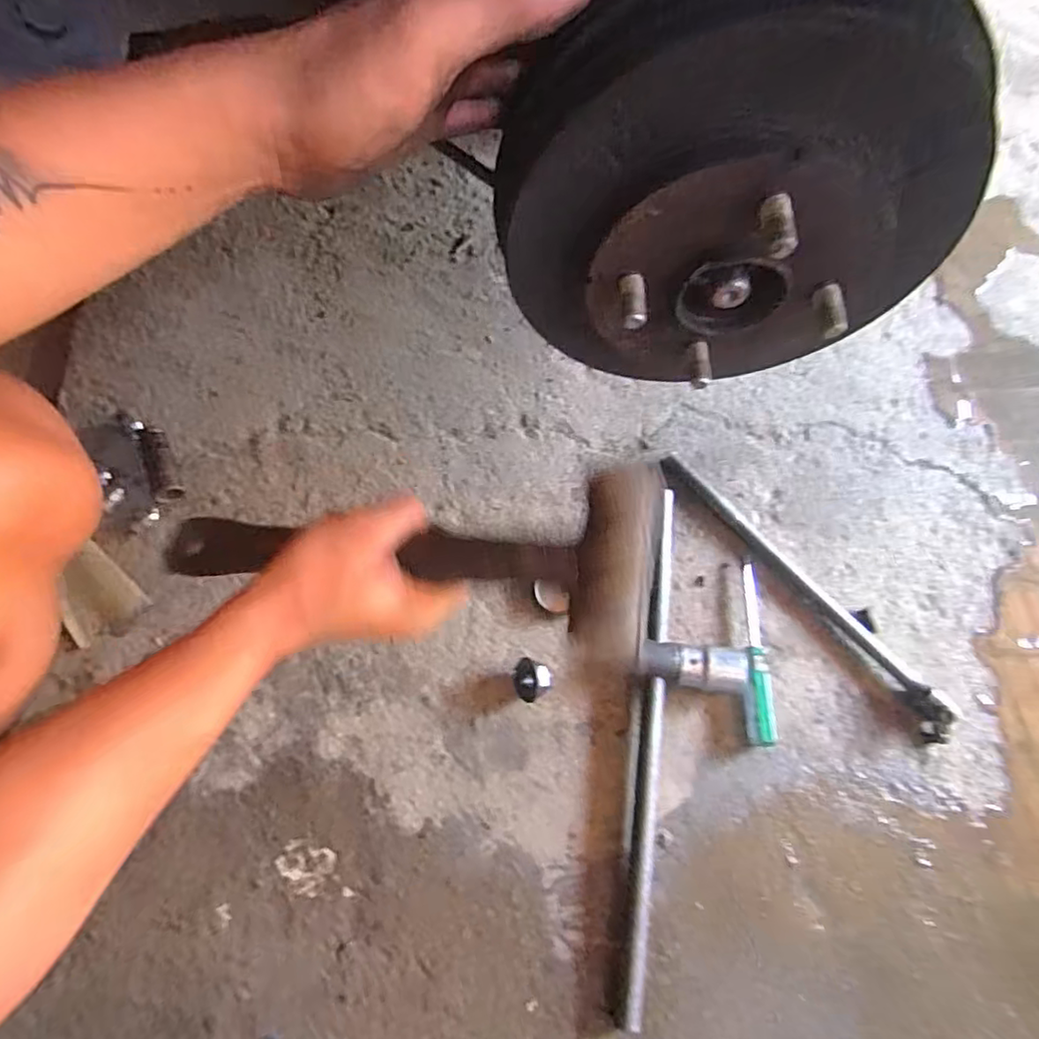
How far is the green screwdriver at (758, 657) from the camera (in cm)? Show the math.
Edges: (744, 562), (765, 748)
Actual size across the view ≈ 18.2 cm
Size in pixels = sqrt((765 - 744)^2 + (748 - 562)^2) = 187 px
Focal length ≈ 610 px
Distance from the camera = focal length * actual size / size in pixels = 610 * 18.2 / 187 = 59.4 cm
